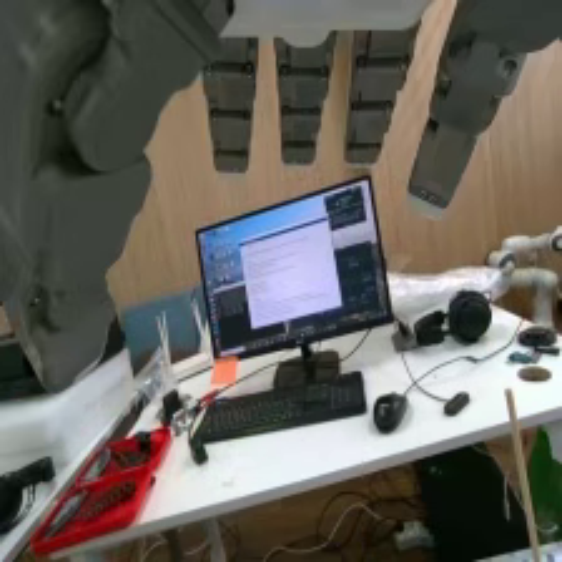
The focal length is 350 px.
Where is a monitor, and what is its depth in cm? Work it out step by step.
Pixel: (307, 269)
Edges: (203, 289), (382, 251)
Apparent span = √((382 - 203)² + (289 - 251)²) = 183 px
Physical span ≈ 53.5 cm
Distance from the camera = focal length × physical span / apparent span = 350 × 53.5 / 183 = 102.3 cm
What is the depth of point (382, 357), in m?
1.006
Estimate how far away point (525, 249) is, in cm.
236.9
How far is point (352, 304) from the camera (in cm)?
98.0
